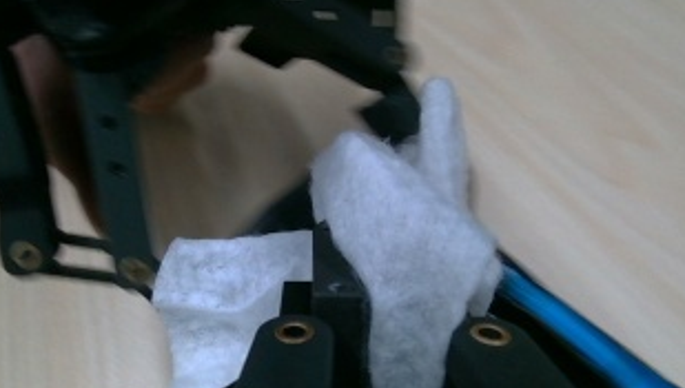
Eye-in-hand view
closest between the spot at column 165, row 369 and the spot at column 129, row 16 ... spot at column 129, row 16
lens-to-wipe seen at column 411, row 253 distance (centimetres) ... 8
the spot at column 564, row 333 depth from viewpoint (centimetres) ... 9
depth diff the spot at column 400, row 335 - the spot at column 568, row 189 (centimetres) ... -10
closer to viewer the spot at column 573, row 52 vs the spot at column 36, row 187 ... spot at column 36, row 187
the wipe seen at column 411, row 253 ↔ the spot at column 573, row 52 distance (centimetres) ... 18
